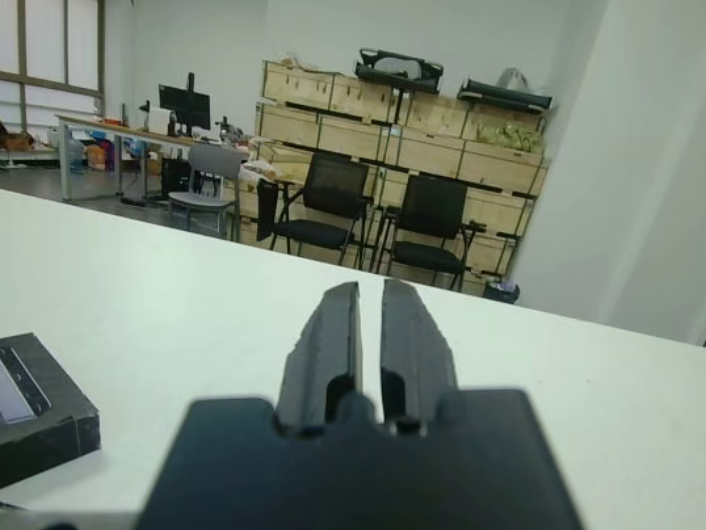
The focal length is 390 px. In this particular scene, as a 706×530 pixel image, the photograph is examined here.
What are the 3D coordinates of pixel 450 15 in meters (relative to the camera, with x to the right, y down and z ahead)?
(0.702, -1.776, 2.940)

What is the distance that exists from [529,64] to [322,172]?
1.662 metres

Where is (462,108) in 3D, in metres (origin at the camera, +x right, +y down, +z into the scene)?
(0.693, -0.982, 2.543)

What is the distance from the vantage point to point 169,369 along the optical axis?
0.989ft

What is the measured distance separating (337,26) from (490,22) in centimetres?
112.3

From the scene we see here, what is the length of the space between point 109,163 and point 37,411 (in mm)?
5127

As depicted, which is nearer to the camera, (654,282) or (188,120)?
(654,282)

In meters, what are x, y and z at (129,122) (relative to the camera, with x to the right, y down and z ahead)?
(-1.986, -1.255, 3.684)

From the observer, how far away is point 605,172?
6.753 ft

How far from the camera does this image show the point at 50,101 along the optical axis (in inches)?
173.72

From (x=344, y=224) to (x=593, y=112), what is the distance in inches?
60.15

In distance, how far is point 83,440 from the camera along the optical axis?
206 mm

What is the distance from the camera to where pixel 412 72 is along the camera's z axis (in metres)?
2.584

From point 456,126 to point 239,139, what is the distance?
6.807 feet

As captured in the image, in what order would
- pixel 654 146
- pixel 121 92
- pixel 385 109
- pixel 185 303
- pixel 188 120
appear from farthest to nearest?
pixel 121 92 > pixel 188 120 > pixel 385 109 > pixel 654 146 > pixel 185 303

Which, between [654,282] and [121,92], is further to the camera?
[121,92]

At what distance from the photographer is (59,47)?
14.394ft

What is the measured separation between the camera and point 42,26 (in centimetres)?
417.0

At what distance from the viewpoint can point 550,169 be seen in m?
2.228

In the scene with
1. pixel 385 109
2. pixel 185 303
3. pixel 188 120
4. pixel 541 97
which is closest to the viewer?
pixel 185 303

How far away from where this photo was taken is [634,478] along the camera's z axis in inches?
10.60

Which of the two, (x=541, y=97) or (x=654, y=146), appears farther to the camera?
(x=541, y=97)

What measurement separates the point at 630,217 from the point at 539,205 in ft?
1.503
